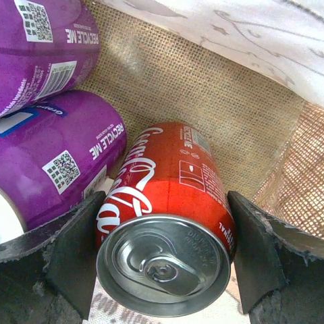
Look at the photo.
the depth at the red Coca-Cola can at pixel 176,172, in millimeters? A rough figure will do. 118 mm
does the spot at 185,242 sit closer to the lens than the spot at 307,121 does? yes
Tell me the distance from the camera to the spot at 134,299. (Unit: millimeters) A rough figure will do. 114 mm
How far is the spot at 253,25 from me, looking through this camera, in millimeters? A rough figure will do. 88 mm
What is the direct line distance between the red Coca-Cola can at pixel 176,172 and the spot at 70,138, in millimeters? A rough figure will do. 50 mm
